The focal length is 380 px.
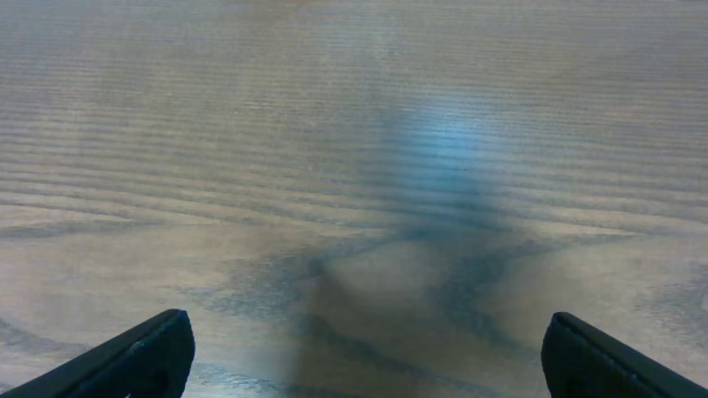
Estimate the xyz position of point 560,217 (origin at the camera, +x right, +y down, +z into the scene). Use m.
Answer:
(0.110, 0.010, 0.200)

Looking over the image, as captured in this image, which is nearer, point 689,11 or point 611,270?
point 611,270

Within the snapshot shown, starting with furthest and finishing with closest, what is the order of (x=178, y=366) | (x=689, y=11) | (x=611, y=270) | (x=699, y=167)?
1. (x=689, y=11)
2. (x=699, y=167)
3. (x=611, y=270)
4. (x=178, y=366)

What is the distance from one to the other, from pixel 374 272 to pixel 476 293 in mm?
51

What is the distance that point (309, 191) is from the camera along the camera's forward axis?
0.700ft

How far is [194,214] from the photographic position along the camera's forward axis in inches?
8.30

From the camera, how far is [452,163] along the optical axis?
0.217 meters

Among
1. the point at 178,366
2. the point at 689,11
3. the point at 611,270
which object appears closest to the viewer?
the point at 178,366

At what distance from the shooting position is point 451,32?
0.259 m

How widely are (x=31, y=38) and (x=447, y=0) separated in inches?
11.73

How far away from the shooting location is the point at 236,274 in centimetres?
19.6

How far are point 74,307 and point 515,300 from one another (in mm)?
218

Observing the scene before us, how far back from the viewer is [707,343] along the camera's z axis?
17.1 cm

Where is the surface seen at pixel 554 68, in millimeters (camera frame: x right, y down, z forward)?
(130, -84, 242)

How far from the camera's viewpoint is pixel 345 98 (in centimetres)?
23.9

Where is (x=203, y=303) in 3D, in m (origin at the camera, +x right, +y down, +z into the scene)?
(-0.074, 0.051, 0.191)

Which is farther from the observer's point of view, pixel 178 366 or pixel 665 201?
pixel 665 201

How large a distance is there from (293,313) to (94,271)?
107 mm

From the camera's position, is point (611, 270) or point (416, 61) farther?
point (416, 61)

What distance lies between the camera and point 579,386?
0.080 meters

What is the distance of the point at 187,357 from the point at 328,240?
0.110 meters

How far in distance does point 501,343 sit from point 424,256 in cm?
5.3

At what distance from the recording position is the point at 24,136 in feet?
0.782
